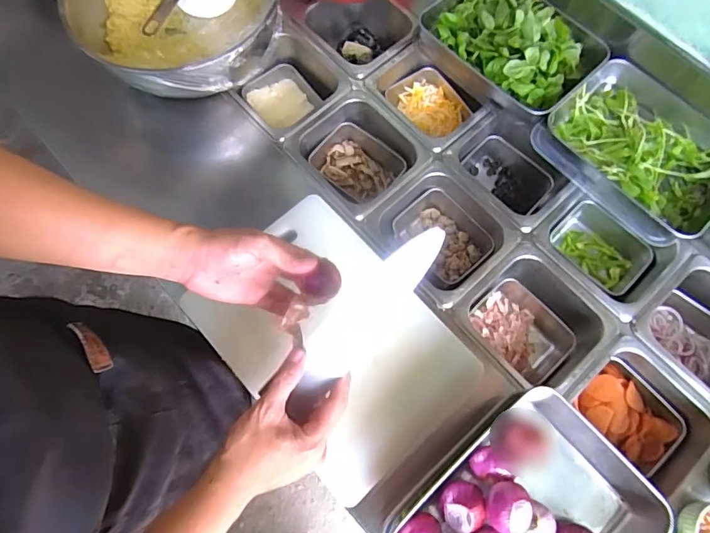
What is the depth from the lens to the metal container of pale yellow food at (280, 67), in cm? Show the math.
Edges: (322, 53), (258, 126)
Physical size parallel to the image plane ≈ 16.1 cm
Apparent size = √((322 - 258)² + (126 - 53)²) = 97 px
Focal length ≈ 470 px
Depth = focal length × physical size / apparent size = 470 × 16.1 / 97 = 78.0 cm
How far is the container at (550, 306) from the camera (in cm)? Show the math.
Edges: (488, 273), (584, 370)
Physical size parallel to the image plane ≈ 19.7 cm
Apparent size = √((584 - 488)² + (370 - 273)²) = 136 px
Depth = focal length × physical size / apparent size = 470 × 19.7 / 136 = 68.1 cm
